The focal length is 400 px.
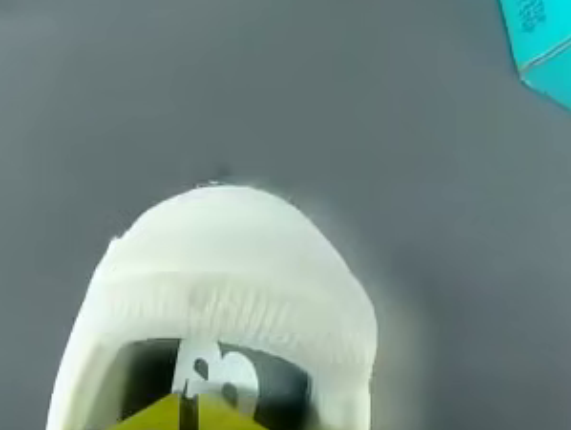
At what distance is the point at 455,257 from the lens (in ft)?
0.613

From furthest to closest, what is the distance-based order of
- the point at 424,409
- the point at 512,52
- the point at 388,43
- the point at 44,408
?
the point at 512,52 → the point at 388,43 → the point at 424,409 → the point at 44,408

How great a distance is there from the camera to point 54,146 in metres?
0.153

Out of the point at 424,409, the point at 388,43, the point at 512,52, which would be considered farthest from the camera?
the point at 512,52

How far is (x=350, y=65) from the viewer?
18.8cm

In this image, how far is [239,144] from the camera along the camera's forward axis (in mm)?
171

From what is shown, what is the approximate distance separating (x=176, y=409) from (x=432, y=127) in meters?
0.173

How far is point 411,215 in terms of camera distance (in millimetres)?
184

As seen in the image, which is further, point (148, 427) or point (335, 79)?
point (335, 79)

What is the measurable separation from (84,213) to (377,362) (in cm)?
14.4

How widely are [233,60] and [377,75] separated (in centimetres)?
7.1

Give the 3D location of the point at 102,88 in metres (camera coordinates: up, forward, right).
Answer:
(0.058, 0.161, -0.079)

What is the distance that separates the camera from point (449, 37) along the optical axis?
207mm

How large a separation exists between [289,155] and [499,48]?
0.541 ft

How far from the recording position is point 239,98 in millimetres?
173

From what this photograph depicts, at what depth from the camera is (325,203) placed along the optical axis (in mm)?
175

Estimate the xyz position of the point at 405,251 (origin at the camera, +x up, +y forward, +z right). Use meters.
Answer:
(-0.016, 0.181, 0.056)

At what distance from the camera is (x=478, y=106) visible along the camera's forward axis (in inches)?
8.00

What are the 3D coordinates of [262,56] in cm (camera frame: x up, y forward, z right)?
(7.4, 17.9, -0.8)

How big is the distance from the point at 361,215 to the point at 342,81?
64 mm

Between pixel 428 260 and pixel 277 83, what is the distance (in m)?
0.107

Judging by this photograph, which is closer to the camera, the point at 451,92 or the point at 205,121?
the point at 205,121

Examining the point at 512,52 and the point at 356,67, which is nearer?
the point at 356,67
